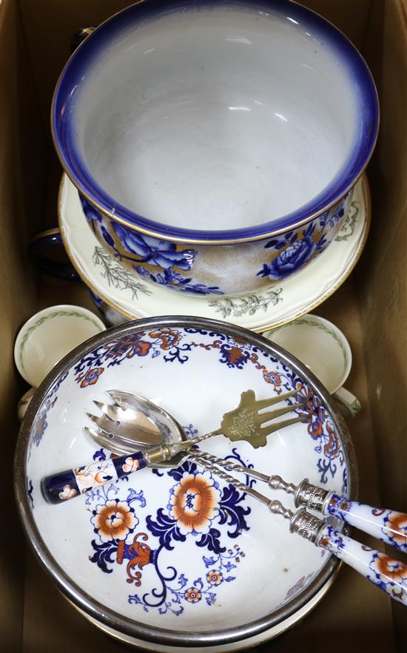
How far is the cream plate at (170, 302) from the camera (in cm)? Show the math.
Opposite edges: (60, 234), (367, 236)
Physical size ≈ 21.7 cm
Size in the image = sqrt((367 - 60)^2 + (236 - 234)^2) = 307 px
Focal length ≈ 690 px
Depth = focal length * physical size / size in the image = 690 * 21.7 / 307 = 48.8 cm
